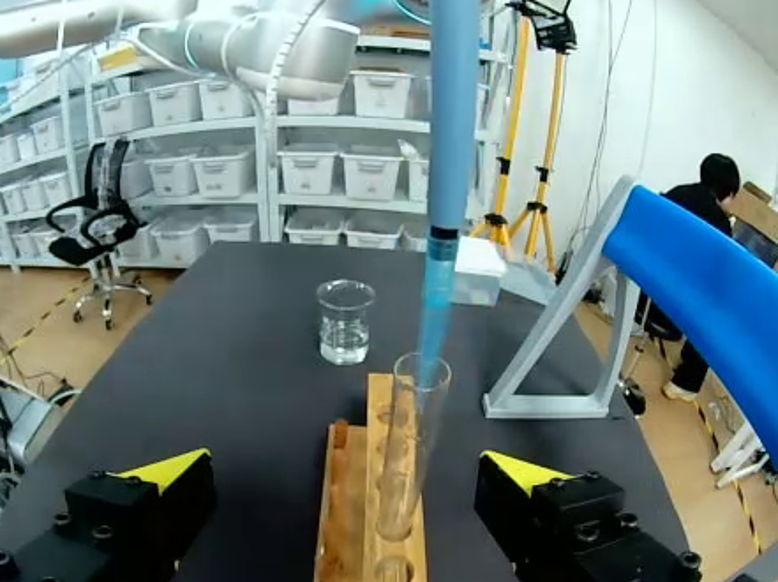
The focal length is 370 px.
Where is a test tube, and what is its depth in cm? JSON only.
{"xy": [429, 390], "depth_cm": 12.2}
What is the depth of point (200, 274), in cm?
62.6
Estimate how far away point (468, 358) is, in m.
0.455
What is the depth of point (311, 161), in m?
1.706
